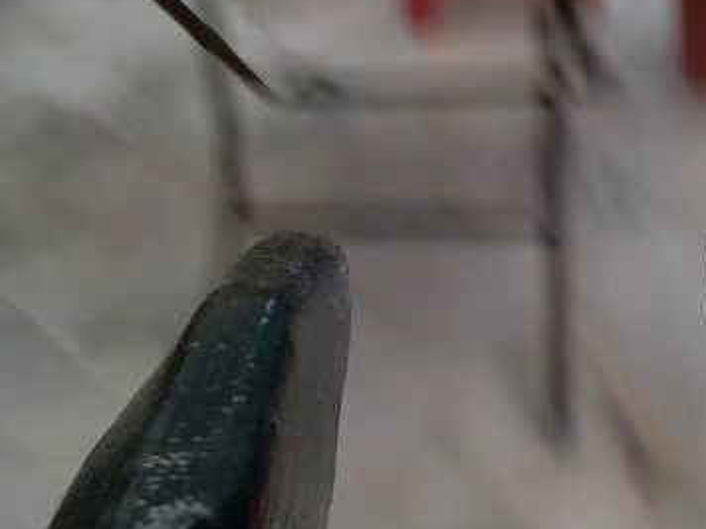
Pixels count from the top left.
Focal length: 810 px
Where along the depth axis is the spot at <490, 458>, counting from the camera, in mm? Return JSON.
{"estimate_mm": 854}

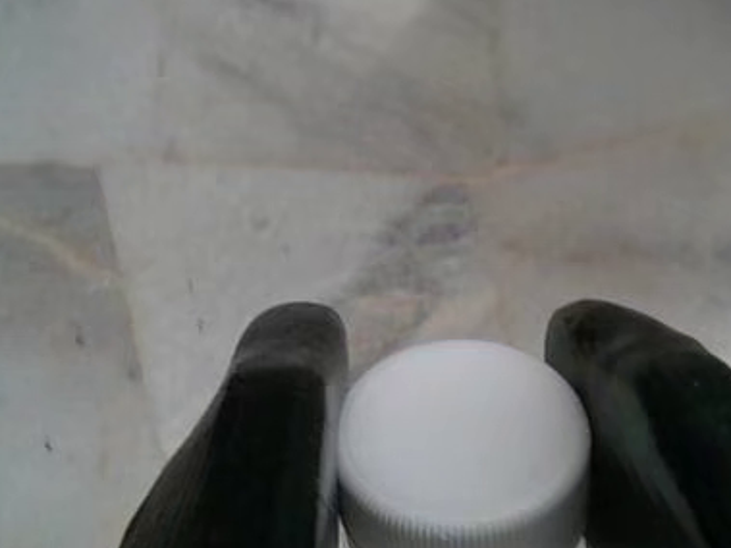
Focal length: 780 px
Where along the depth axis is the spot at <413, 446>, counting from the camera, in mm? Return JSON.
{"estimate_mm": 80}

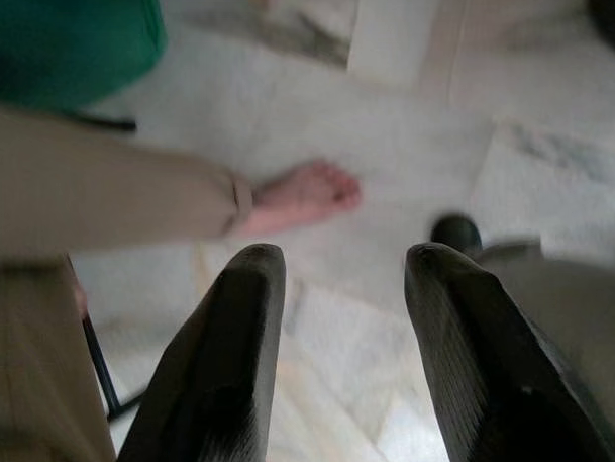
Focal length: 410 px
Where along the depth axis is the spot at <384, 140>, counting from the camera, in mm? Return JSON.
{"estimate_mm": 618}

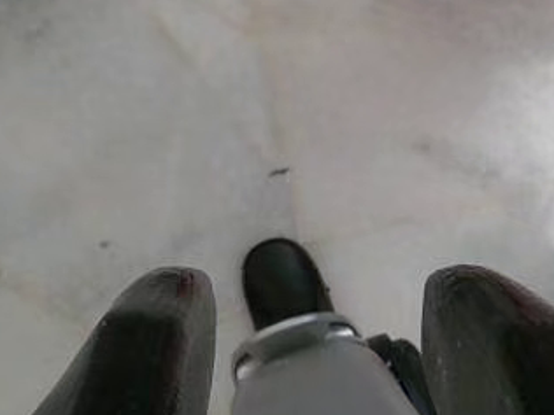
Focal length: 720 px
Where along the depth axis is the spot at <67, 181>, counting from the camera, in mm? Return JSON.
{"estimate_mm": 646}

